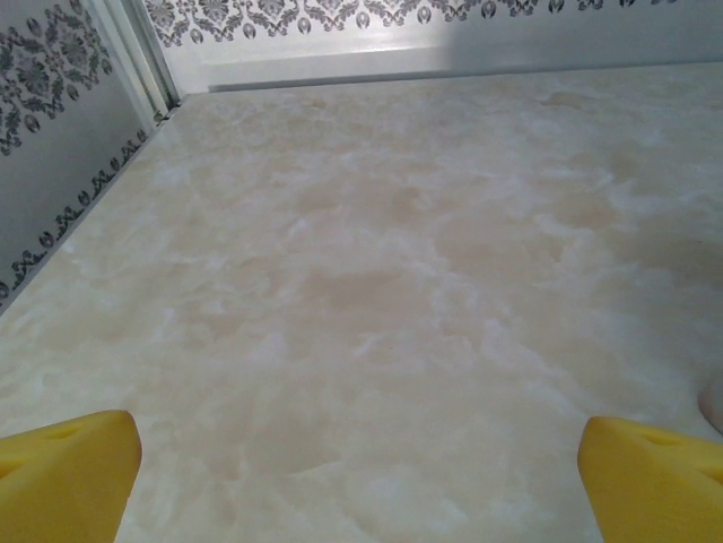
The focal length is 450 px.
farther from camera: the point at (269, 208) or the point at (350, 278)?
My answer is the point at (269, 208).
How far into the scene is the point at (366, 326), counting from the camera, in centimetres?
The camera is 23.0cm from the point at (366, 326).
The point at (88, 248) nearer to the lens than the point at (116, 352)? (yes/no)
no
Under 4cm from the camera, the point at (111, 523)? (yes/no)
no
